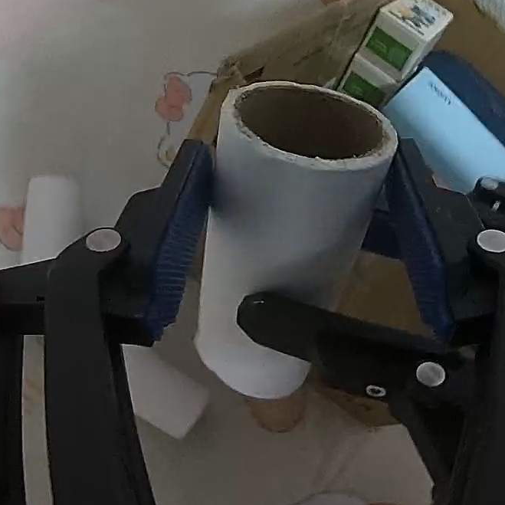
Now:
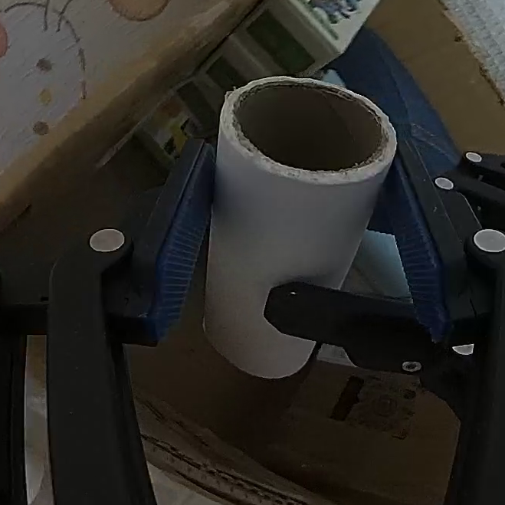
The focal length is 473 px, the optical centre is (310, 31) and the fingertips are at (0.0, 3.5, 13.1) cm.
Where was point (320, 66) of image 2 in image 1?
[416, 58]
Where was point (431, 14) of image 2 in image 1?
[488, 30]
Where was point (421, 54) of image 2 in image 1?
[489, 61]
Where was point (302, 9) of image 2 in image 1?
[397, 20]
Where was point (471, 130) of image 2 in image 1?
out of view
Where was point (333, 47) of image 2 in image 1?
[422, 40]
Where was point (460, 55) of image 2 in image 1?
out of view
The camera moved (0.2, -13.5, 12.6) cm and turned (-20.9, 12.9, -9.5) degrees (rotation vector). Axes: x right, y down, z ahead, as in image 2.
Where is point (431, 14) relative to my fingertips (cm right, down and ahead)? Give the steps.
In image 1: (488, 30)
Lens distortion: small
Corrected for the turn = (488, 30) rotated by (20.9, -12.9, 9.5) degrees = (392, -124)
Disparity in y = -124 − 14 = -138 px
Pixels from centre = -124 − 31 = -155 px
Depth = (focal length × move down − pixels from centre × move ahead) / disparity = (473 × (-13.5) − (-155) × 12.6) / (-138) = (-6385.5 − (-1953)) / (-138) = -4432.5 / (-138) = 32.1 cm
Right of the camera ≈ 8.4 cm
Down from the camera ≈ -1.1 cm
From the fingertips = (right, down, depth) − fingertips = (8.4, -1.1, 32.1) − (0.0, 3.5, 13.1) = (8.4, -4.6, 19.0) cm
Is that point where the fingertips would close? no
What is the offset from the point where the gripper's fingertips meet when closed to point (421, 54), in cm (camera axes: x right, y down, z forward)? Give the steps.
In image 1: (489, 61)
Lens distortion: small
Corrected for the turn = (489, 61) rotated by (20.9, -12.9, 9.5) degrees = (386, -92)
Disparity in y = -92 − 54 = -146 px
Pixels from centre = -92 − 31 = -123 px
Depth = (focal length × move down − pixels from centre × move ahead) / disparity = (473 × (-13.5) − (-123) × 12.6) / (-146) = (-6385.5 − (-1549.8)) / (-146) = -4835.7 / (-146) = 33.1 cm
Right of the camera = (x − centre x) × depth / focal length = (421 − 310) × 33.1 / 473 = 7.8 cm
Down from the camera = (y − centre y) × depth / focal length = (54 − 31) × 33.1 / 473 = 1.6 cm
From the fingertips = (right, down, depth) − fingertips = (7.8, 1.6, 33.1) − (0.0, 3.5, 13.1) = (7.8, -1.9, 20.0) cm
Is that point where the fingertips would close? no
